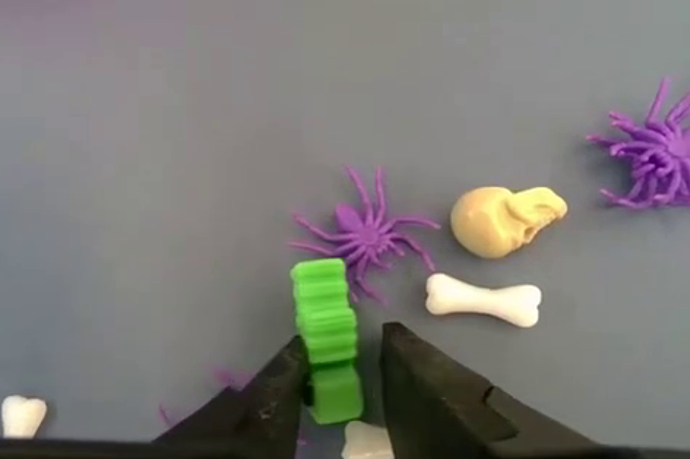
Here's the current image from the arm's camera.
If the purple spider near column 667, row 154 and the skull traded places, would the purple spider then be on the right or left of the skull in the photo? Answer: left
Someone behind the camera has a finger on the bone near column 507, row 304. Should I tell them to slide it left or right to reach the purple spider? Answer: right
